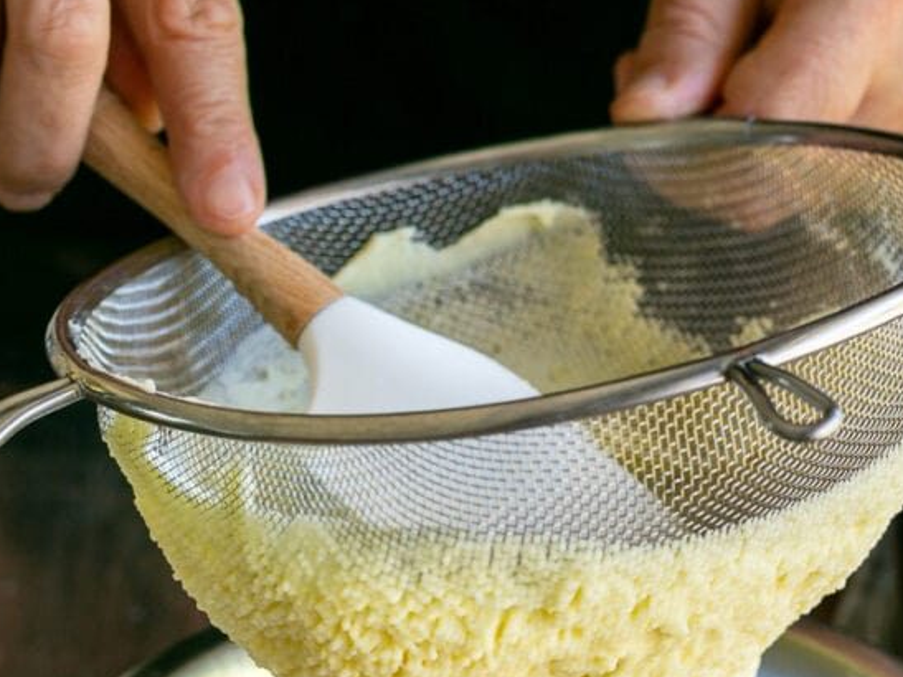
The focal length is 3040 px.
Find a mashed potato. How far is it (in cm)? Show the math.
Pixel: (510, 618)
Opposite edges: (118, 463), (760, 651)
Apparent size = √((760 − 118)² + (651 − 463)²) = 669 px
Physical size ≈ 14.6 cm
Depth = focal length × physical size / apparent size = 3040 × 14.6 / 669 = 66.3 cm
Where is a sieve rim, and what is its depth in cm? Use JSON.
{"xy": [552, 402], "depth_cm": 61.5}
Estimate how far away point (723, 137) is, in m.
0.791
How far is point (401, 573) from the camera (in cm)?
63.9
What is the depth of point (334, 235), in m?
0.799
